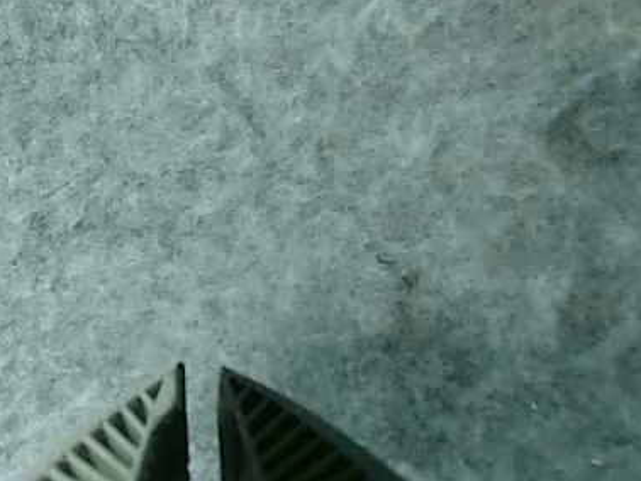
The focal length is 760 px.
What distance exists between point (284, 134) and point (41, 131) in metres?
0.06

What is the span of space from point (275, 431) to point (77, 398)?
2.26 inches

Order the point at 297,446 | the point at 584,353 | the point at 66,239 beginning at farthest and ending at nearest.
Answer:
the point at 66,239 → the point at 584,353 → the point at 297,446

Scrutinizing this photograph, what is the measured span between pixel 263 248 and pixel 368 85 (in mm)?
40

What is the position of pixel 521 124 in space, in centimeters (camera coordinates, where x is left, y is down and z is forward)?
(-3.8, -2.2, 15.1)

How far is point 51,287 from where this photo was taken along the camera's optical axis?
0.514ft

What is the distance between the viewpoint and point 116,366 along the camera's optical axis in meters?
0.15

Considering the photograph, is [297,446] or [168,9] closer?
[297,446]

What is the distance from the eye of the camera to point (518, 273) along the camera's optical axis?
0.14 metres

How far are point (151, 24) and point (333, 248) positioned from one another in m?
0.07

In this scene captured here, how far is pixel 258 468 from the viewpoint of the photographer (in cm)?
10.3

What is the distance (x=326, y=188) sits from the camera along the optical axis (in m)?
0.15

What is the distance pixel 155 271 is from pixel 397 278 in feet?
0.16

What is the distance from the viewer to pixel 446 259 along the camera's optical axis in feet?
0.48

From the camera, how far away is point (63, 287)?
0.16 meters

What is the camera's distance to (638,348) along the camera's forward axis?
0.452ft

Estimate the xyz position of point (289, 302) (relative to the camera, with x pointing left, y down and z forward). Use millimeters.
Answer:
(6, 12, 148)

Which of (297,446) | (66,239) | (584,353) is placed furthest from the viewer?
(66,239)

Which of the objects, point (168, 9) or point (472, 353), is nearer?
point (472, 353)

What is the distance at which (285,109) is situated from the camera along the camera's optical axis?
159mm

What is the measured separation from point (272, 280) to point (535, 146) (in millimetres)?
56

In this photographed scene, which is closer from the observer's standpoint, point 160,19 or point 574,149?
point 574,149

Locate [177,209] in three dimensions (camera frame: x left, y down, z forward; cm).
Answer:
(3.0, -0.7, 15.7)
